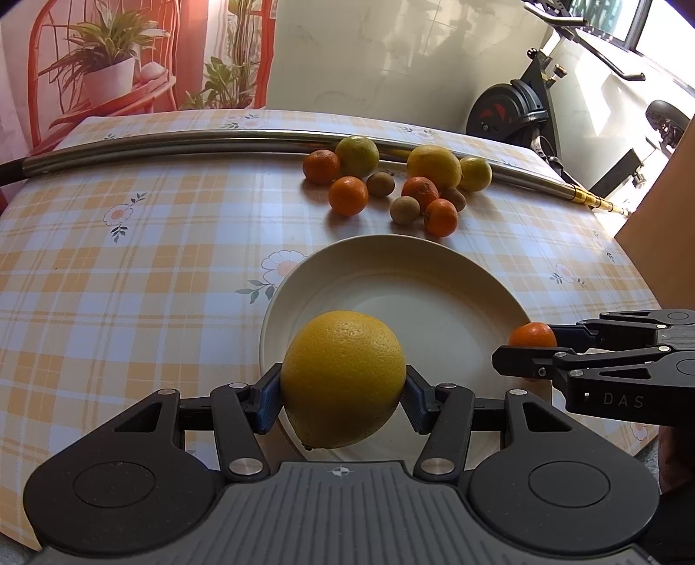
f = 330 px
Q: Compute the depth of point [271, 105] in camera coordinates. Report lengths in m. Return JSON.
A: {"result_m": 1.230}
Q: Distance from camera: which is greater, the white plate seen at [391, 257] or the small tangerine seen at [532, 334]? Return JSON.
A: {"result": "white plate"}
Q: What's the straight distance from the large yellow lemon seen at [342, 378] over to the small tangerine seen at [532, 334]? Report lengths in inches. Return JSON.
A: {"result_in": 5.5}
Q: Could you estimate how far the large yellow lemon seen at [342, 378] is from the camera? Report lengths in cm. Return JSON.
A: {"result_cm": 11.0}
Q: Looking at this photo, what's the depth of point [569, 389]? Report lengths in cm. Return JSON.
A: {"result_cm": 12.1}
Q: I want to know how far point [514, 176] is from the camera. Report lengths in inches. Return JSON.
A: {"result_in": 15.9}
